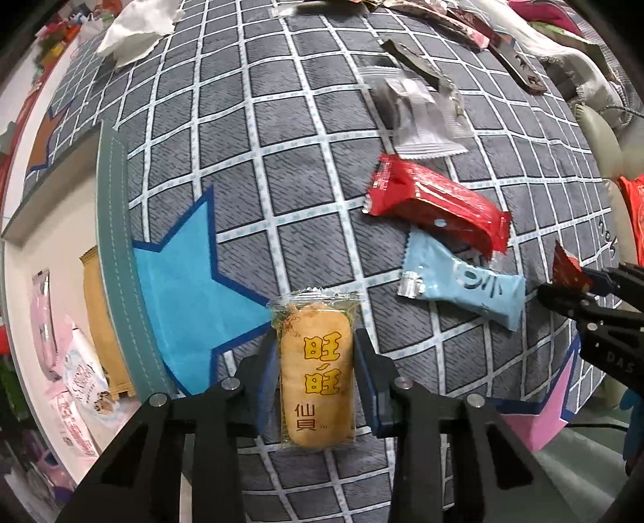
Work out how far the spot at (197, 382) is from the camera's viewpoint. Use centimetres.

~15.9 cm

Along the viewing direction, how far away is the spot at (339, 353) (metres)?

~0.103 m

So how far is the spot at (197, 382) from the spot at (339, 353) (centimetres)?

~12.4 cm

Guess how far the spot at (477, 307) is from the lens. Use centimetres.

~14.8 cm

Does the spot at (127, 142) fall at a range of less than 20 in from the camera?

yes

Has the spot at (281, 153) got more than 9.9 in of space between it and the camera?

no

